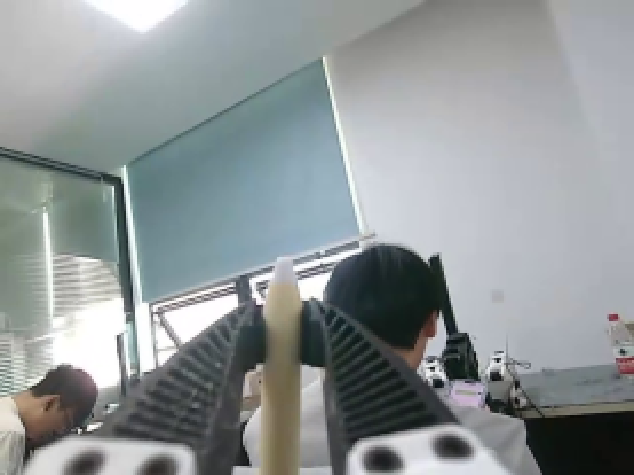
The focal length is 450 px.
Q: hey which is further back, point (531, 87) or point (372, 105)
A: That would be point (372, 105).
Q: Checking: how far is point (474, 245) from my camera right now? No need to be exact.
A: Point (474, 245) sits about 1.9 m away.
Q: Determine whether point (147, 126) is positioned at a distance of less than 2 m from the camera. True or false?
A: False
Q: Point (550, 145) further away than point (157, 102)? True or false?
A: False
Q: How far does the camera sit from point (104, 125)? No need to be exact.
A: About 2.8 m from the camera.
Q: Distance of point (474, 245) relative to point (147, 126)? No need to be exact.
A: I'd say 2.2 m.
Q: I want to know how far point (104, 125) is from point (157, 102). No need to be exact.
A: Best guess: 0.4 m.
